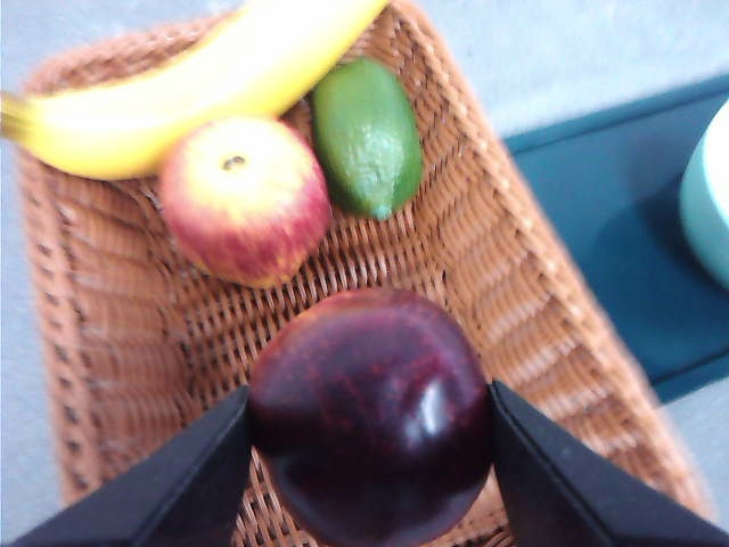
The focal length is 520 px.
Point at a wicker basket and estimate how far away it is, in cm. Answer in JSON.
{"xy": [150, 339], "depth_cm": 22.8}
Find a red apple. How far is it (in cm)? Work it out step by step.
Location: (246, 210)
Opposite edges: (207, 124), (286, 281)
Apparent size = √((286 − 207)² + (281 − 124)²) = 176 px
Physical size ≈ 7.3 cm
Distance from the camera = focal length × physical size / apparent size = 520 × 7.3 / 176 = 21.6 cm
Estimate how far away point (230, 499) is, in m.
0.102
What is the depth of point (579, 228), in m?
0.285
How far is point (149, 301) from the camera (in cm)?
23.8
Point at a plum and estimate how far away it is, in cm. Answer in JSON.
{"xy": [370, 421], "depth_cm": 9.3}
